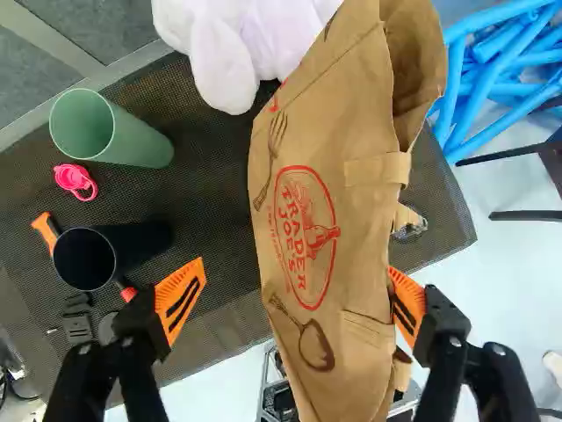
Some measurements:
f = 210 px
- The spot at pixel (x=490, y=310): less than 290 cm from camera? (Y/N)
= Y.
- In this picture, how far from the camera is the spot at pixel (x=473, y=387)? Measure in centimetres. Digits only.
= 10.4
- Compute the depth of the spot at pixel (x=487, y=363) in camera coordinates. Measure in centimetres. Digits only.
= 9.7
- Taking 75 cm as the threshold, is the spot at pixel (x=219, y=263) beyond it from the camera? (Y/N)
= N.
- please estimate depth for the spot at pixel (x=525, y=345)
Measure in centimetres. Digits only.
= 120.9
